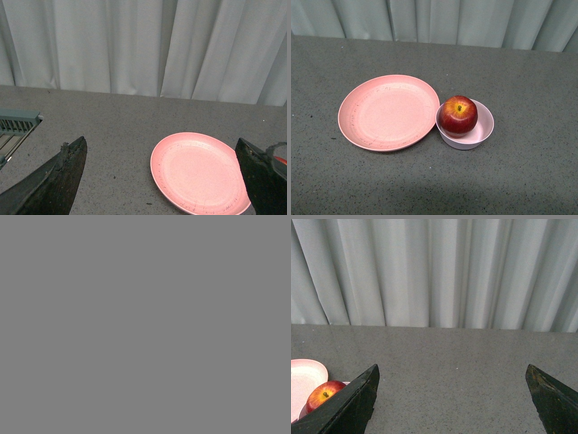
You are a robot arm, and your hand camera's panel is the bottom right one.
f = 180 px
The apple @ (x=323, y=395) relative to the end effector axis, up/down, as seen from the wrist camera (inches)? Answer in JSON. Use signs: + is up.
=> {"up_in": -7.1}
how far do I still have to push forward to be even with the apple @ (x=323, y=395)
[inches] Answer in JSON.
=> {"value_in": 5.1}
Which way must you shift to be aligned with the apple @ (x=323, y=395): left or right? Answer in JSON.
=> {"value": "left"}
